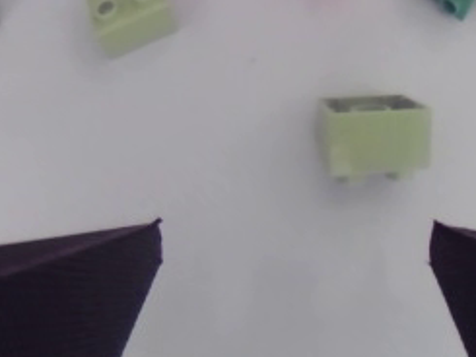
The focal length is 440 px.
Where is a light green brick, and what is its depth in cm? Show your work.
Location: (375, 134)
Endpoints: (321, 137), (430, 137)
Size in the image = 430 − 321 = 109 px
Physical size ≈ 3.2 cm
Distance = focal length × physical size / size in the image = 440 × 3.2 / 109 = 12.9 cm
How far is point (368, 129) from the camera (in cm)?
12.6
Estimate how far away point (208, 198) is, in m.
0.151
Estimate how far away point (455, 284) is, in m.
0.089
